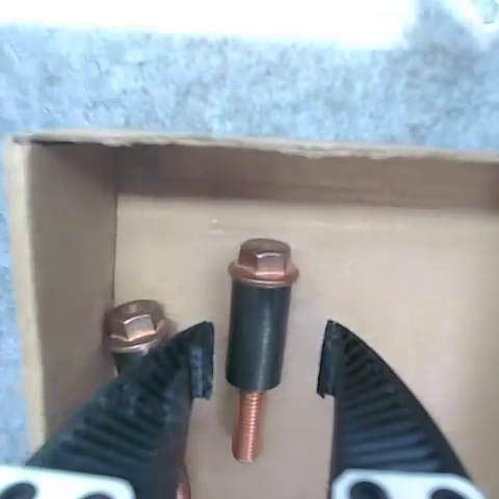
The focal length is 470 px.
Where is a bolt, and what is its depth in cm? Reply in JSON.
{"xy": [263, 272], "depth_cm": 11.7}
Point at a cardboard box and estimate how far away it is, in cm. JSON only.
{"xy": [436, 252], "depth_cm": 14.6}
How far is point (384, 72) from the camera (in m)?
0.133
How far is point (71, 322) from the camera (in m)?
0.116
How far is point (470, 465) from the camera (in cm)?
16.9
